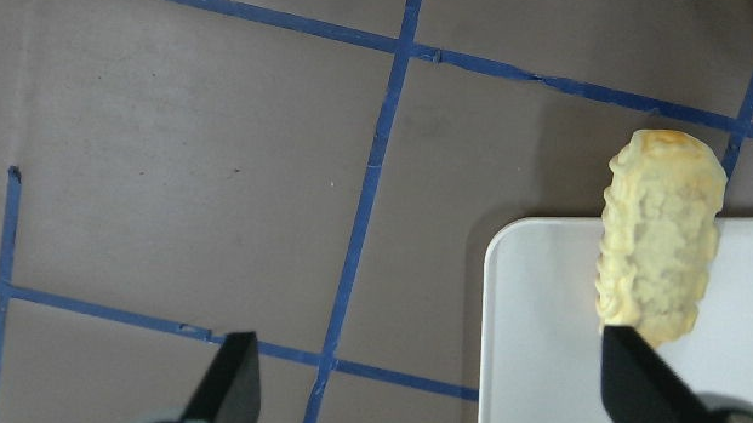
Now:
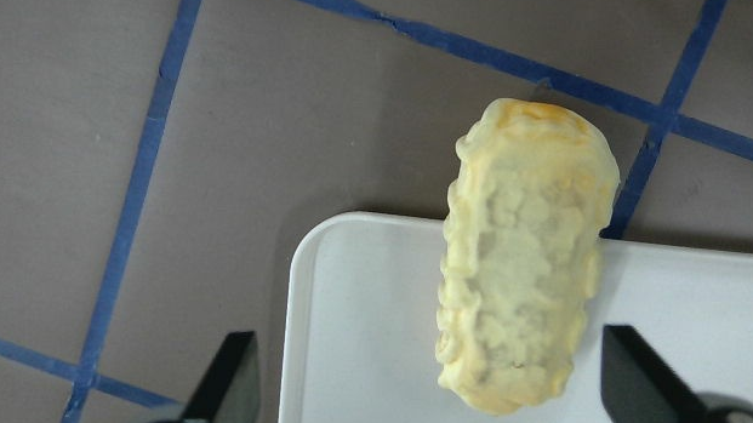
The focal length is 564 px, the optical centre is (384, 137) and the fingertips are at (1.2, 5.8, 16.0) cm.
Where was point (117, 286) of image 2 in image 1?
[349, 291]
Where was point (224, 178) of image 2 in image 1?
[426, 204]
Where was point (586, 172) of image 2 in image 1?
[706, 176]
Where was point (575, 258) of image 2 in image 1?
[701, 234]
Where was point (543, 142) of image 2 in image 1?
[676, 159]
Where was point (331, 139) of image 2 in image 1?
[503, 168]
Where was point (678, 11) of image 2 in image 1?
[745, 52]
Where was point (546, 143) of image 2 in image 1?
[677, 159]
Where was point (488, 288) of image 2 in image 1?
[641, 261]
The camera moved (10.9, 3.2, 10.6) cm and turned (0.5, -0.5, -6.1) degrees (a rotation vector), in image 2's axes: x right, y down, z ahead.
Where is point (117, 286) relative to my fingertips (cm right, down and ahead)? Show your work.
Same point in image 1: (349, 291)
Lens distortion: small
Corrected for the turn = (349, 291) rotated by (-0.5, 0.5, 6.1) degrees = (337, 292)
Disparity in x = 337 − 117 = 220 px
Pixels from centre = 337 − 384 = -47 px
Depth = (focal length × move right − pixels from centre × move ahead) ÷ disparity = (564 × 10.9 − (-47) × 10.6) ÷ 220 = (6147.6 − (-498.2)) ÷ 220 = 6645.8 ÷ 220 = 30.2 cm
Right of the camera = (x − centre x) × depth ÷ focal length = (117 − 384) × 30.2 ÷ 564 = -14.3 cm
Down from the camera = (y − centre y) × depth ÷ focal length = (286 − 137) × 30.2 ÷ 564 = 8.0 cm
Offset = (right, down, depth) − fingertips = (-14.3, 8.0, 30.2) − (1.2, 5.8, 16.0) = (-15.5, 2.2, 14.2) cm
Between the fingers? no
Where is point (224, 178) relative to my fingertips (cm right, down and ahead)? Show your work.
Same point in image 1: (426, 204)
Lens distortion: small
Corrected for the turn = (426, 204) rotated by (-0.5, 0.5, 6.1) degrees = (423, 213)
Disparity in x = 423 − 224 = 199 px
Pixels from centre = 423 − 384 = 39 px
Depth = (focal length × move right − pixels from centre × move ahead) ÷ disparity = (564 × 10.9 − 39 × 10.6) ÷ 199 = (6147.6 − 413.4) ÷ 199 = 5734.2 ÷ 199 = 28.8 cm
Right of the camera = (x − centre x) × depth ÷ focal length = (224 − 384) × 28.8 ÷ 564 = -8.2 cm
Down from the camera = (y − centre y) × depth ÷ focal length = (178 − 137) × 28.8 ÷ 564 = 2.1 cm
Offset = (right, down, depth) − fingertips = (-8.2, 2.1, 28.8) − (1.2, 5.8, 16.0) = (-9.4, -3.7, 12.8) cm
Between the fingers? no
